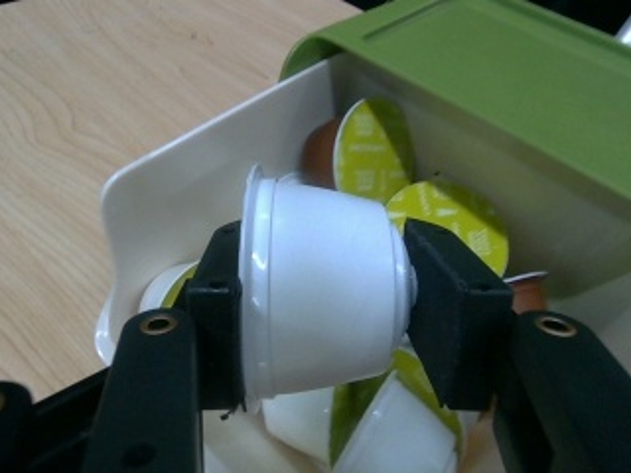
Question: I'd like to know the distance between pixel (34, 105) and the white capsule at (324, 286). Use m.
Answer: 0.314 meters

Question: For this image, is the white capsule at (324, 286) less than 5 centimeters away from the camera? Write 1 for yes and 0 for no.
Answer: 0

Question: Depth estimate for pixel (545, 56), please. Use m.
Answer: 0.191 meters

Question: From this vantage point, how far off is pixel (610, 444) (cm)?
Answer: 4.9 centimeters

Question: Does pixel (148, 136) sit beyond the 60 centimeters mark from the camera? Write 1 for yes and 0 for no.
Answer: 0

